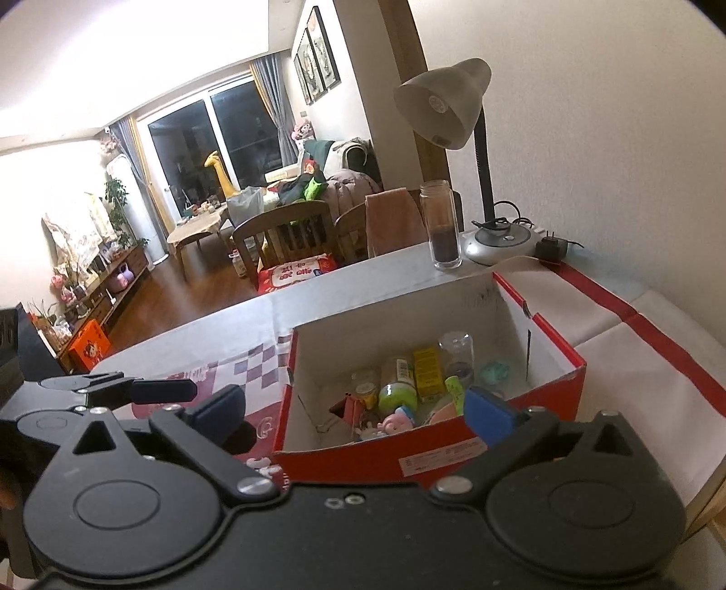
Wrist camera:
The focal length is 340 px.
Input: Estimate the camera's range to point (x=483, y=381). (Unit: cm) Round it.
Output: 40 cm
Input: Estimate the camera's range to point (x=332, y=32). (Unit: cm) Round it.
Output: 176 cm
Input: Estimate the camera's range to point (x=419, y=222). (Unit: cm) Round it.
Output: 115 cm
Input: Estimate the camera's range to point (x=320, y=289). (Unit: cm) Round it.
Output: 74 cm
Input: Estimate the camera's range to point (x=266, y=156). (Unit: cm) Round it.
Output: 441 cm
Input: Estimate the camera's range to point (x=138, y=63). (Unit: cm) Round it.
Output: 237 cm
